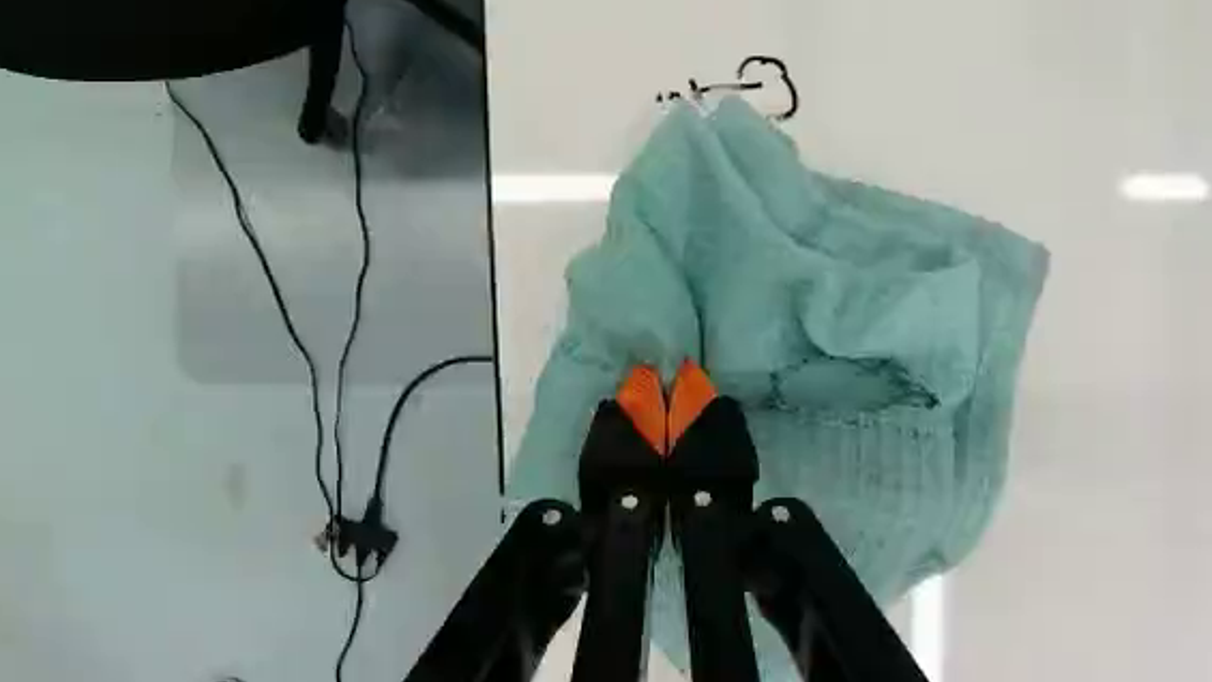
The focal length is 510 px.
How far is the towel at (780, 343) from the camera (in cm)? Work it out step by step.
Physical size: about 19.3 cm
Opposite edges: (565, 290), (1013, 402)
Size in pixels = sqrt((1013 - 565)^2 + (402 - 290)^2) = 462 px
Distance = focal length * physical size / size in pixels = 510 * 19.3 / 462 = 21.3 cm
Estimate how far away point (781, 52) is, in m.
0.214
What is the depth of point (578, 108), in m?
0.214
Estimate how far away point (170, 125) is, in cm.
98.3
